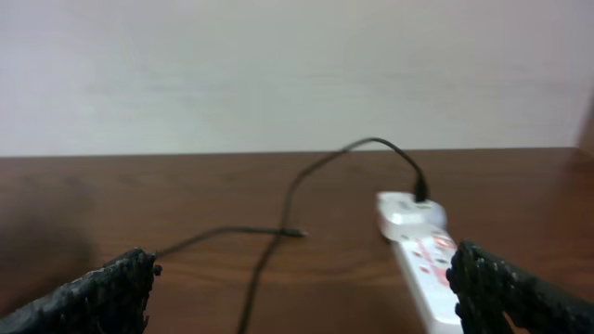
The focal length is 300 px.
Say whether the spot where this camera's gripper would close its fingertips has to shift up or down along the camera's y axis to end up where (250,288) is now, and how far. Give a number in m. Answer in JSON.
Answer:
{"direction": "down", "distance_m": 0.098}

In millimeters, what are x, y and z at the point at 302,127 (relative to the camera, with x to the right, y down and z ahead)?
(16, -77, 613)

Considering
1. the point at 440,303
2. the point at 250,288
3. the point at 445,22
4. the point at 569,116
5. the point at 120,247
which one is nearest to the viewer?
the point at 440,303

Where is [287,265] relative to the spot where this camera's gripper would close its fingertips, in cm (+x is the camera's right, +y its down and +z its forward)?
(-0.8, 8.3, 25.8)

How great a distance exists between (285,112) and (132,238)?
13.69 inches

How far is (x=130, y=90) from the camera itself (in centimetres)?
58.5

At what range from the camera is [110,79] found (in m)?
0.58

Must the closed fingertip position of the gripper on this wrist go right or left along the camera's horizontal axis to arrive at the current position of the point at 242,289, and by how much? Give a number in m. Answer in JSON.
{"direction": "left", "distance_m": 0.055}

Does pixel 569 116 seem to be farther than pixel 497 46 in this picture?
Yes

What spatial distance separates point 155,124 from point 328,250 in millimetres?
449

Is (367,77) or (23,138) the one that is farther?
(23,138)

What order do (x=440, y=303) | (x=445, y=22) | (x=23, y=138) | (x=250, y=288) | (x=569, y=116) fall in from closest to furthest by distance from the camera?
1. (x=440, y=303)
2. (x=250, y=288)
3. (x=445, y=22)
4. (x=569, y=116)
5. (x=23, y=138)

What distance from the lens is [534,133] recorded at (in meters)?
0.61

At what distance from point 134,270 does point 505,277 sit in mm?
96

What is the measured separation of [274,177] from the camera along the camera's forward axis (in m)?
0.54

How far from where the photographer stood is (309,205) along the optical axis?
1.517 feet

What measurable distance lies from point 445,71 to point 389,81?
0.11 m

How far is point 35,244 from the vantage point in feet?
1.30

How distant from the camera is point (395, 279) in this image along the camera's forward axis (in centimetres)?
32.9

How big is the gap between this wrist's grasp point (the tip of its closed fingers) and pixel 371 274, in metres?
0.27

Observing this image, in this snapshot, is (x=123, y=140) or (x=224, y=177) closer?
(x=224, y=177)

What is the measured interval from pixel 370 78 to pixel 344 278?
38.6 cm

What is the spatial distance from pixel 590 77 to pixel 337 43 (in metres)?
0.48

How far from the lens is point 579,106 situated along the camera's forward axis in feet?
1.92

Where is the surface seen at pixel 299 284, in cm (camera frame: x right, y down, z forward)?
(0.6, 13.0, 32.8)

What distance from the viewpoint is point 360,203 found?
1.521ft

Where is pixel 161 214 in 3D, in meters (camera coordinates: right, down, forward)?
(-0.199, 0.074, 0.452)
